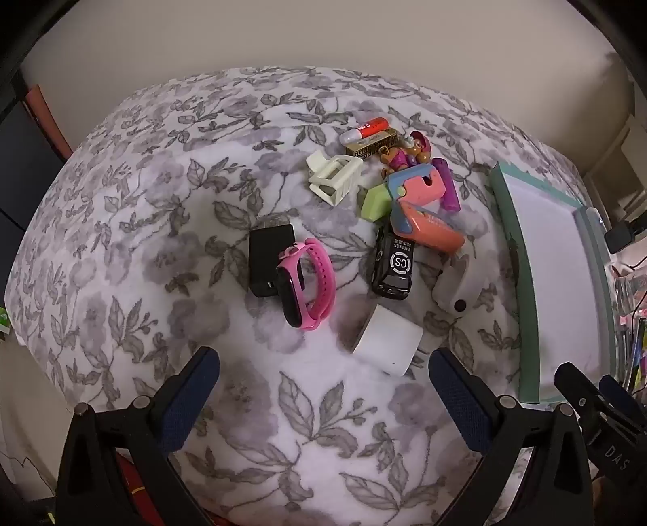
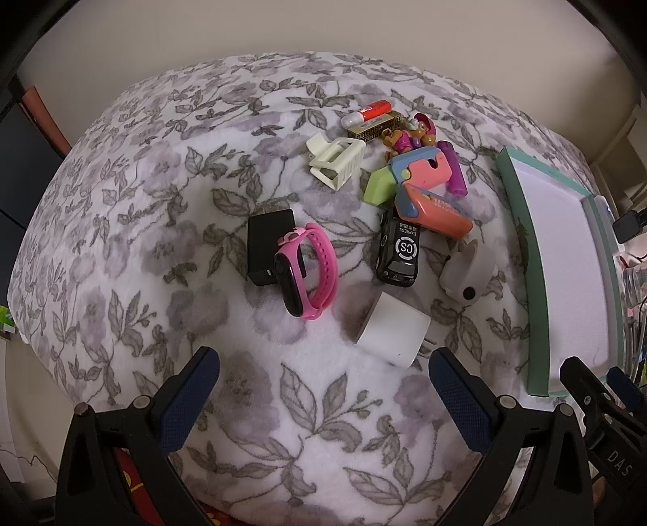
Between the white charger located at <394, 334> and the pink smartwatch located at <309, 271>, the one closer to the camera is the white charger.
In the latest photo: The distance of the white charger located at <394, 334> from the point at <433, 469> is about thirteen centimetres.
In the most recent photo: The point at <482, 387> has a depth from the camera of seven centimetres.
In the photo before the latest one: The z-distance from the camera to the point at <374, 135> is twenty-six centimetres.
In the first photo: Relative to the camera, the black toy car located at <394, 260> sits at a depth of nineteen centimetres.
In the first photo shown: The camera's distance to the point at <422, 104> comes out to thirty-three centimetres.
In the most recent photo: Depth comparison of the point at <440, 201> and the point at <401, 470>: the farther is the point at <440, 201>.
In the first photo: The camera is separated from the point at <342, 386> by eighteen centimetres.
